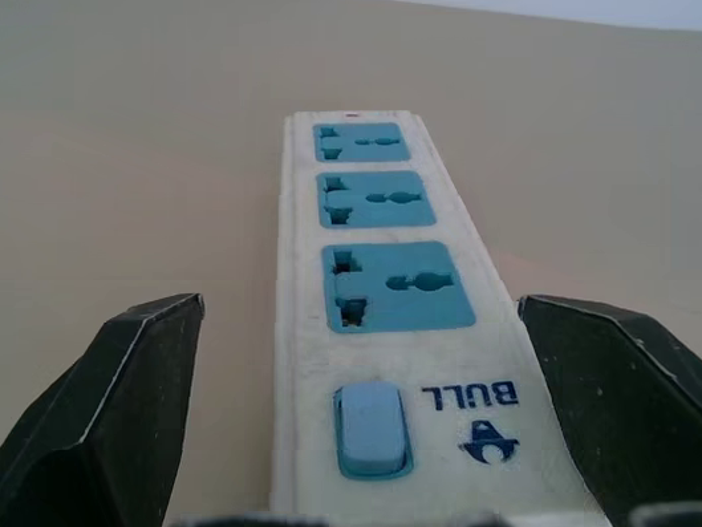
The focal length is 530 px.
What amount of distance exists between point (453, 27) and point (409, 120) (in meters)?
0.301

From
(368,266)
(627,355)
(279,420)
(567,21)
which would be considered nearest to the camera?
(627,355)

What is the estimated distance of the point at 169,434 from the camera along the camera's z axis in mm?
83

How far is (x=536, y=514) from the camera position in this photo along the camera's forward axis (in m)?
0.078

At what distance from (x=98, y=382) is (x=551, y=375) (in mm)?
75

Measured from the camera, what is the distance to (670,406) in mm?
66

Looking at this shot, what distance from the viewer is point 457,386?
106 millimetres

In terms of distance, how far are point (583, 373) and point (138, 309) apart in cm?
7.3

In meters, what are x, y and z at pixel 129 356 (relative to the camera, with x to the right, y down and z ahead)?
(-0.029, 0.012, 0.068)

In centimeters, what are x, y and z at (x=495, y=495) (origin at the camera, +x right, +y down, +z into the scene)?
(2.4, 3.8, 8.7)

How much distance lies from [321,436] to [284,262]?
5.4cm

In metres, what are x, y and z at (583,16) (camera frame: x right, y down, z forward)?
(0.208, -0.222, 0.474)

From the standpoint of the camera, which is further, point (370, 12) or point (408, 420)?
point (370, 12)

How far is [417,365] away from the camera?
0.111 meters

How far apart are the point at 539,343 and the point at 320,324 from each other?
0.153 feet

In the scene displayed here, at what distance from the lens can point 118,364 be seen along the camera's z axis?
6.6 cm

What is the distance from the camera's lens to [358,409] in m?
0.096

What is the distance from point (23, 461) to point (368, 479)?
5.1 centimetres

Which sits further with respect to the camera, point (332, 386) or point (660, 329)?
point (332, 386)

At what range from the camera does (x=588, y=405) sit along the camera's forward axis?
0.274ft

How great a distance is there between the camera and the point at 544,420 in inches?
3.70

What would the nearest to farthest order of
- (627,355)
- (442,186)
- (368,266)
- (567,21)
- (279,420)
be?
(627,355), (279,420), (368,266), (442,186), (567,21)
